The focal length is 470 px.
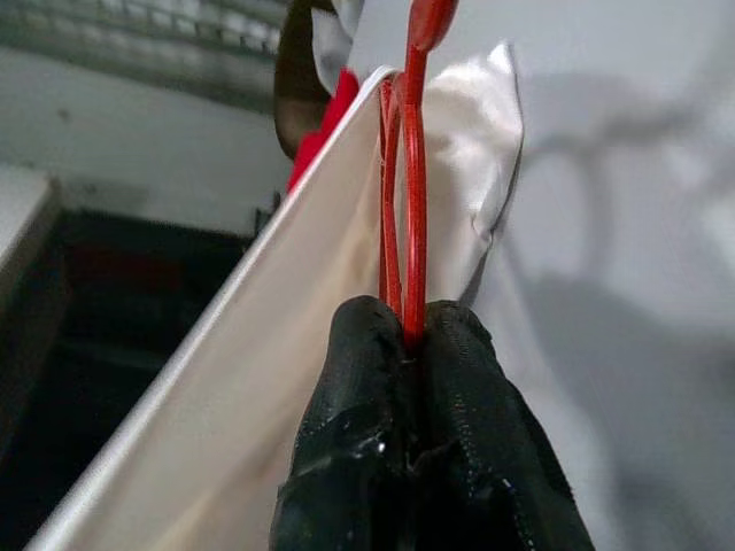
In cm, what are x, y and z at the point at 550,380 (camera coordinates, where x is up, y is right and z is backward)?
(-3.4, 5.9, -15.0)

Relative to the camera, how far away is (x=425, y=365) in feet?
0.25

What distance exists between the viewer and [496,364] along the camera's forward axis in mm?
77

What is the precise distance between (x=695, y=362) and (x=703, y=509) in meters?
0.03

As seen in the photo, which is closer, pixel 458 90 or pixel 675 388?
pixel 675 388

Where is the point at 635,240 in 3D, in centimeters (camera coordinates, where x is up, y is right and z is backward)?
(1.0, 7.4, -12.7)

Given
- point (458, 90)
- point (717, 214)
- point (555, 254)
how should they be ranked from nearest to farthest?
point (717, 214), point (555, 254), point (458, 90)

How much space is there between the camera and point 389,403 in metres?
0.06

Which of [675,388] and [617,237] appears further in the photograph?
[617,237]

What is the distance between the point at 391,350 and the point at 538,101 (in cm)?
14.7

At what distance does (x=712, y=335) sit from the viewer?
0.10 m

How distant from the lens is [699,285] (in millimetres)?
108

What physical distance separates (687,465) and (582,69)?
12.4 cm

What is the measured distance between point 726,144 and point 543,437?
0.293 ft

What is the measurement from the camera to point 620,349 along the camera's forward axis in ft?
0.41

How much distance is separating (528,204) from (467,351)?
0.382ft

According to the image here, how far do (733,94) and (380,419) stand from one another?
0.369ft

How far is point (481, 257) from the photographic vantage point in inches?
7.91

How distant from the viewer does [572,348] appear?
14.3 centimetres

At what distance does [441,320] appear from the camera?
84 mm

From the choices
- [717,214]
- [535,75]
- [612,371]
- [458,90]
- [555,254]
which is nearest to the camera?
[717,214]

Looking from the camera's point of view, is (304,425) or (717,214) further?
(717,214)

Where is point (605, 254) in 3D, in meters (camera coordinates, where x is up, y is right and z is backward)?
(0.007, 0.070, -0.137)
